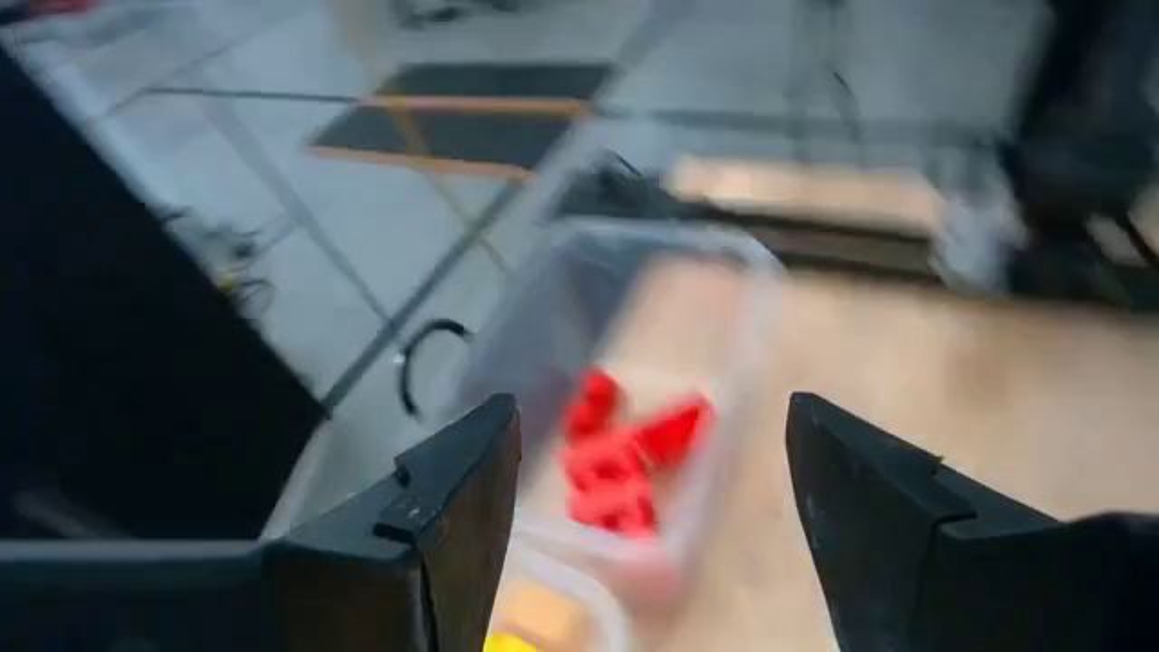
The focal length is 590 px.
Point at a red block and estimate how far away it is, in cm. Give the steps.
Location: (665, 433)
Endpoints: (667, 412), (688, 454)
Size in the image = sqrt((688 - 667)^2 + (454 - 412)^2) = 47 px
Actual size: about 3.7 cm
Distance = focal length * actual size / size in the image = 590 * 3.7 / 47 = 46.4 cm
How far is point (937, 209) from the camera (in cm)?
61.6
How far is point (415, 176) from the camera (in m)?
2.41
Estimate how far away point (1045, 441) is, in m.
0.43
